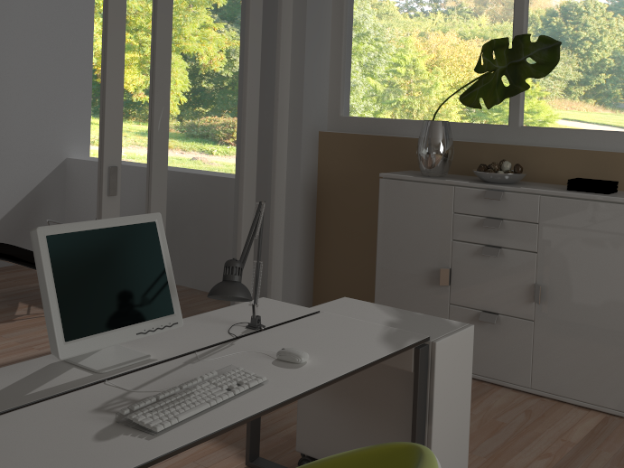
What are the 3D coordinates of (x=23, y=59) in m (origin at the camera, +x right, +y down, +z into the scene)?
(-2.46, -1.49, 6.78)

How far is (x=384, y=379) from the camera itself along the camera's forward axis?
307 cm

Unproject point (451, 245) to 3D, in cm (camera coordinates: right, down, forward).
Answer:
(79, 6, 452)

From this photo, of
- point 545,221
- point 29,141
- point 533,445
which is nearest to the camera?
point 533,445

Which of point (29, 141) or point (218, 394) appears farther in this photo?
point (29, 141)

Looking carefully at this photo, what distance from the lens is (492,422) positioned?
3965mm

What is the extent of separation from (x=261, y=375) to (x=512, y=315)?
2234 millimetres

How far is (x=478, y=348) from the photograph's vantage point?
4492mm

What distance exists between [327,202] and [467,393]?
2.54m

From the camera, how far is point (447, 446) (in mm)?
3071

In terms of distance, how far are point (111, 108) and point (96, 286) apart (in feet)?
6.33

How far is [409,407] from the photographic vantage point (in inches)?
118

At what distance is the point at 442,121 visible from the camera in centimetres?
457

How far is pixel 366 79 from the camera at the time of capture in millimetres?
5319

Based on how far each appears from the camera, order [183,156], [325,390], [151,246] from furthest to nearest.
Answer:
1. [183,156]
2. [325,390]
3. [151,246]

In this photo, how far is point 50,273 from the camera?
7.77ft

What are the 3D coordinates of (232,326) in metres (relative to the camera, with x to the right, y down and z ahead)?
(-0.28, 0.33, 2.97)

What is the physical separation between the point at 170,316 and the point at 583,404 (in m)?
2.45

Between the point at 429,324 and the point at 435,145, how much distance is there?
1.69 m

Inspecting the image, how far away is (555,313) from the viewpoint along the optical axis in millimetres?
4186

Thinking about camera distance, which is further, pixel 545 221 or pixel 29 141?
pixel 29 141

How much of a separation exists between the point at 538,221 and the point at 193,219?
2.00 m

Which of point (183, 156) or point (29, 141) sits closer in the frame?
point (183, 156)
